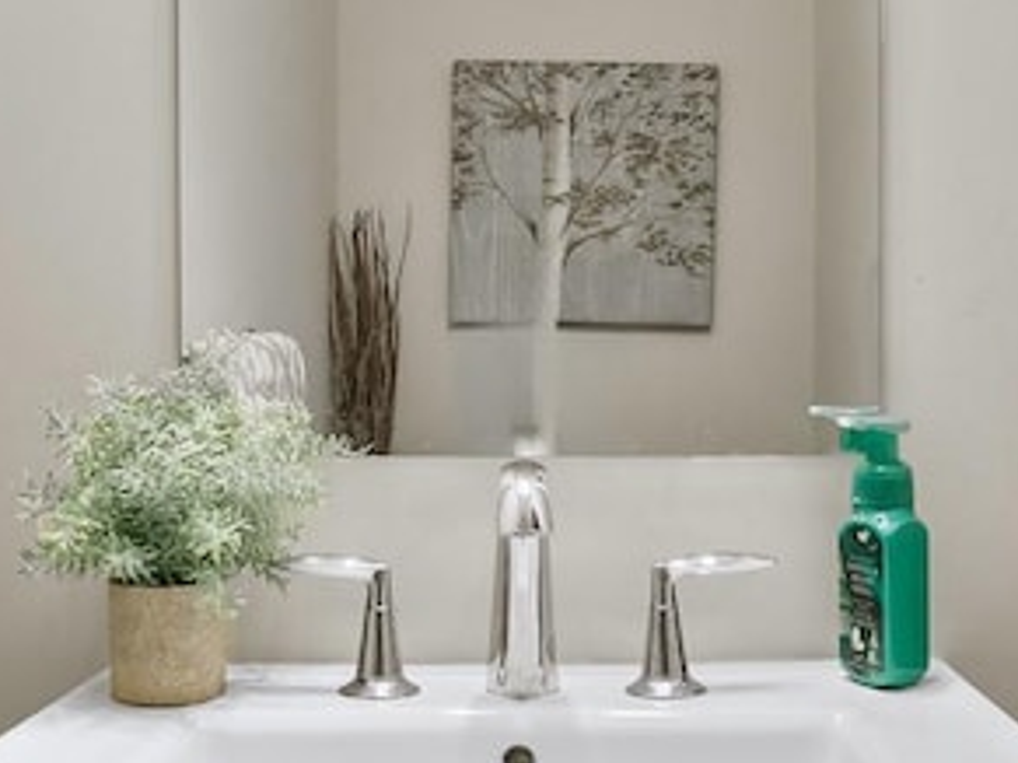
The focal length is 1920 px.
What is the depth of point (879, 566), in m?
1.29
